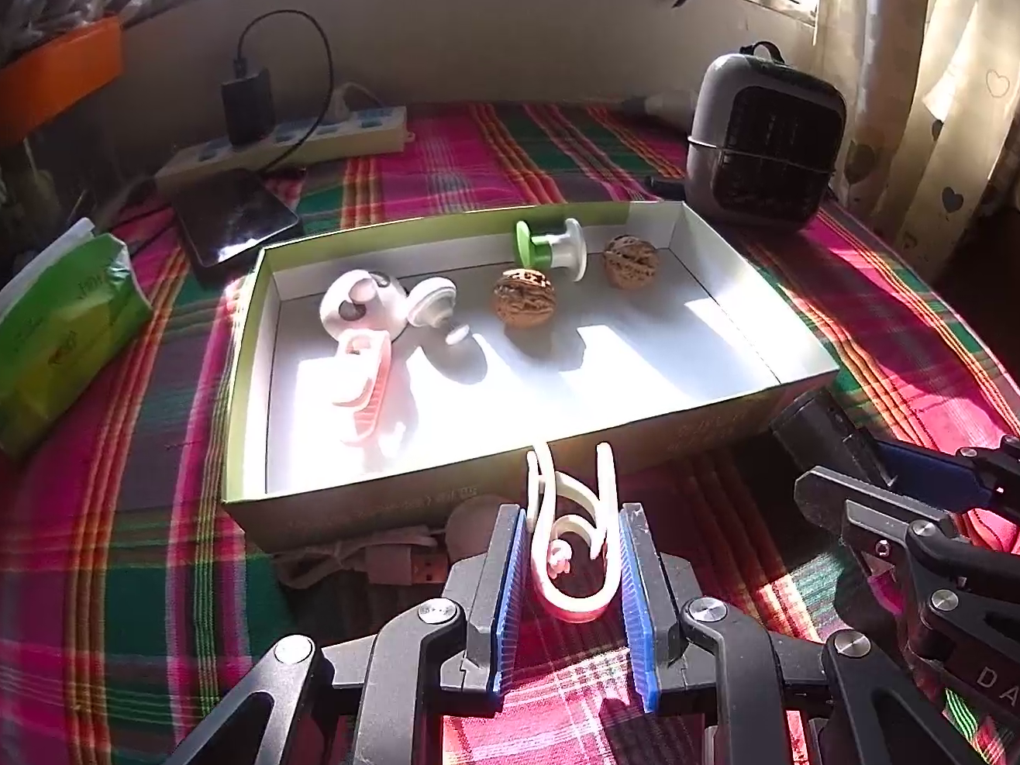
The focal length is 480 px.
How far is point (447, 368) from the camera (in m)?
0.204
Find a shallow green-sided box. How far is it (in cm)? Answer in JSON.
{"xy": [491, 479], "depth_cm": 14.5}
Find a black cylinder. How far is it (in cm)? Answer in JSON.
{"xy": [817, 425], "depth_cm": 14.1}
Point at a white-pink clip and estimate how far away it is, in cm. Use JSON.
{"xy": [573, 535], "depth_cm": 12.3}
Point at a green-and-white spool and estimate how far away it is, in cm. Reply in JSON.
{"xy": [550, 248], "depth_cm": 23.5}
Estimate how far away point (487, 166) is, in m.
0.353
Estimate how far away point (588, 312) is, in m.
0.240
